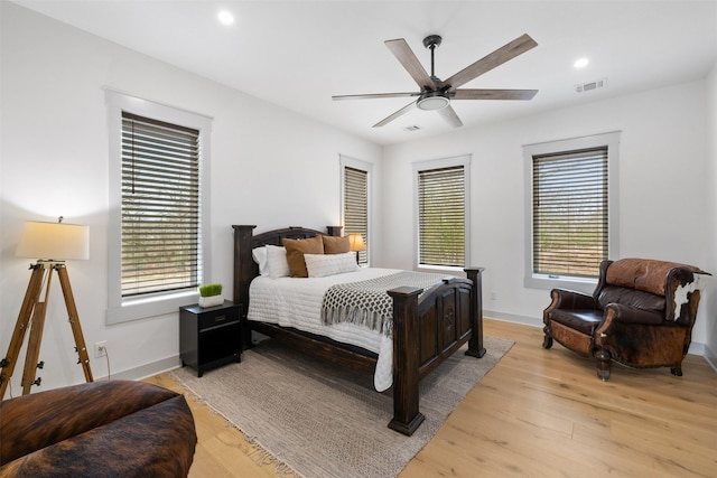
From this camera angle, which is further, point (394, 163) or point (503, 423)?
point (394, 163)

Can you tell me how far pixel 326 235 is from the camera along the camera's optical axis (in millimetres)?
4555

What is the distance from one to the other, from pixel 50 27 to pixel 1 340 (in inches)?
94.0

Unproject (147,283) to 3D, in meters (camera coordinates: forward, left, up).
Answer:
(2.96, 2.03, -0.43)

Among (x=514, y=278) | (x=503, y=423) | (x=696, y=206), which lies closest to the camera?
(x=503, y=423)

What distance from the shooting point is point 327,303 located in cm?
263

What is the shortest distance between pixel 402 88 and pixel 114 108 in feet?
9.27

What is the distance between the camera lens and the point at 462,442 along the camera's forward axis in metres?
1.97

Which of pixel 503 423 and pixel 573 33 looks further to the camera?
pixel 573 33

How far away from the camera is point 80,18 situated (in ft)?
7.90

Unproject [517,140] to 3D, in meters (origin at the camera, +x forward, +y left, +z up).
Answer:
(4.47, -2.30, 1.43)

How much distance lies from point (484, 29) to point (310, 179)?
9.01ft

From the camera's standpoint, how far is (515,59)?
9.69 ft

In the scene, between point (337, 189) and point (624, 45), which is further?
point (337, 189)

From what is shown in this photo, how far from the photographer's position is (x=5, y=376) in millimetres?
2029

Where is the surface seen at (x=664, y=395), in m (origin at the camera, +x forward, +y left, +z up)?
(2.49, -2.48, -1.27)

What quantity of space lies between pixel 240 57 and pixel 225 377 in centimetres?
301

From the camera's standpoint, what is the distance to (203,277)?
3.29m

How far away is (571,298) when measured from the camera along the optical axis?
3.42 meters

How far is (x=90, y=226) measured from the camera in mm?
2576

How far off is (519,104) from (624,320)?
2790mm

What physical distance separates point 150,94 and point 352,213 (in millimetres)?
3186

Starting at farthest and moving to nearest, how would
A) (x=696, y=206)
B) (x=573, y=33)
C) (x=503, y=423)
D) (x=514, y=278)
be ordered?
(x=514, y=278) > (x=696, y=206) > (x=573, y=33) > (x=503, y=423)
